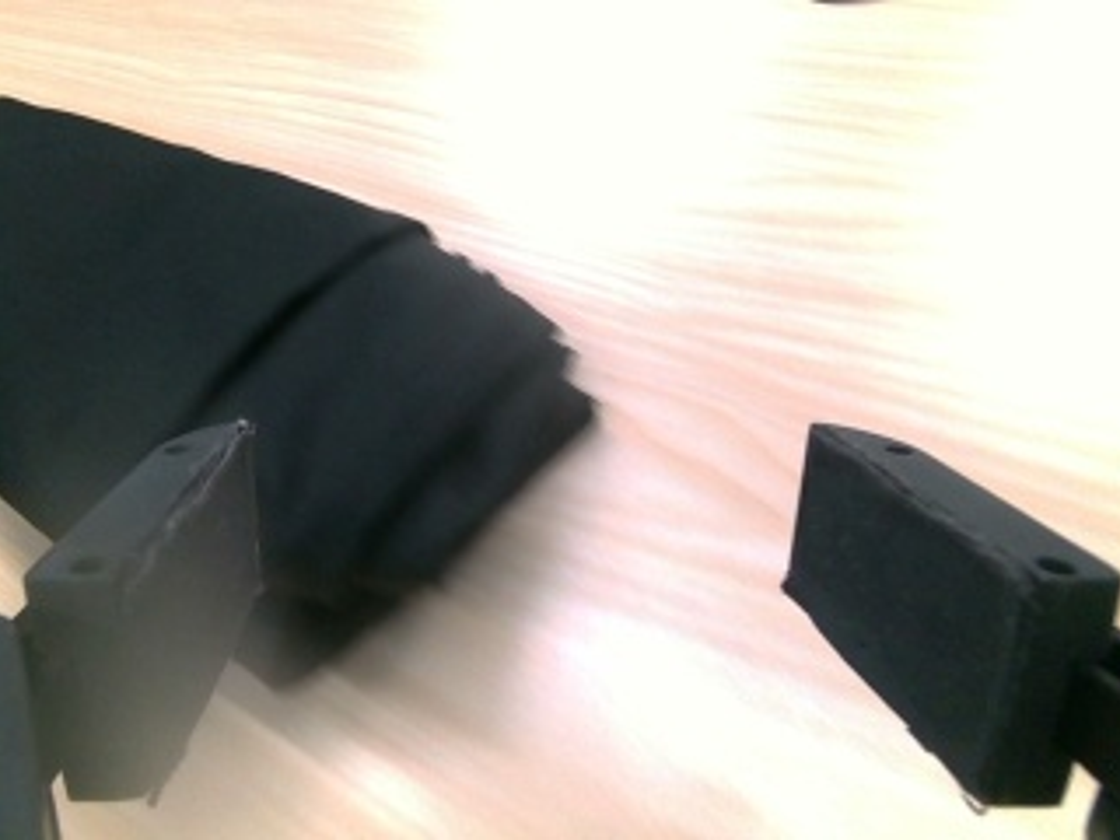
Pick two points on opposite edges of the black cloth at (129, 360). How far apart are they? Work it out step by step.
True span ≈ 12.0 cm
Endpoints: (19, 508), (271, 172)
Apparent span = √((271 - 19)² + (508 - 172)²) = 420 px
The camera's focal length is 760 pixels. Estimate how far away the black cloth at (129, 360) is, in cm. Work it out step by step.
Depth = focal length · true span / apparent span = 760 · 12.0 / 420 = 21.7 cm
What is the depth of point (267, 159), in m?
0.333
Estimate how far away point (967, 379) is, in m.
0.202
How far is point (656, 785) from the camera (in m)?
0.159
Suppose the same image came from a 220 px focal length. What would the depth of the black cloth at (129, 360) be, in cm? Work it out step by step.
Depth = focal length · true span / apparent span = 220 · 12.0 / 420 = 6.3 cm
